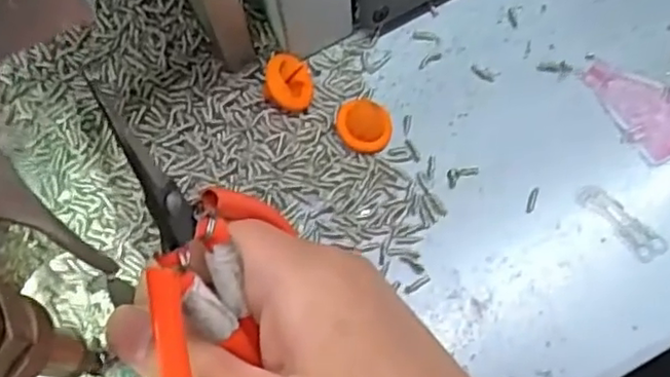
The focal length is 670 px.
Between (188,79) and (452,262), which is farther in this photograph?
(188,79)

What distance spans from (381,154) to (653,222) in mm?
93

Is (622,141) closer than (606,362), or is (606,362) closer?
(606,362)

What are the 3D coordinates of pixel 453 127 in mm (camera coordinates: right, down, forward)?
(42, -22, 242)

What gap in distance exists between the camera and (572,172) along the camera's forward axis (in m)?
0.234

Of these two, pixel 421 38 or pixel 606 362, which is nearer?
pixel 606 362

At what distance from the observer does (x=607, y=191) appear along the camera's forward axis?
231 mm

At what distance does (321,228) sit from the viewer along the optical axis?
9.12 inches

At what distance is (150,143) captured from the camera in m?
0.242

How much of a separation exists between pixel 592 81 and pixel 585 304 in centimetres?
8.1

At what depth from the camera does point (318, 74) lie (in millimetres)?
251

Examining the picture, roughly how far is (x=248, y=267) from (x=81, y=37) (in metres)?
0.143

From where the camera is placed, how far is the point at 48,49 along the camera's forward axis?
256 mm

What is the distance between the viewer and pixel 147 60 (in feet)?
0.835

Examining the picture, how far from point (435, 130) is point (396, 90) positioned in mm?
21

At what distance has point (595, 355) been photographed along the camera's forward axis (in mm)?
213

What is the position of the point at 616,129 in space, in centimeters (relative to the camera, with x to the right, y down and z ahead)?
(9.8, -2.1, 23.8)

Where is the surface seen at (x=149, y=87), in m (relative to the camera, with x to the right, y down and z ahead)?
(-0.069, -0.038, 0.250)

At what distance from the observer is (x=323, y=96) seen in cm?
24.7

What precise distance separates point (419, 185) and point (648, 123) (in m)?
0.083

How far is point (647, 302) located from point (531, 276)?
0.120 ft
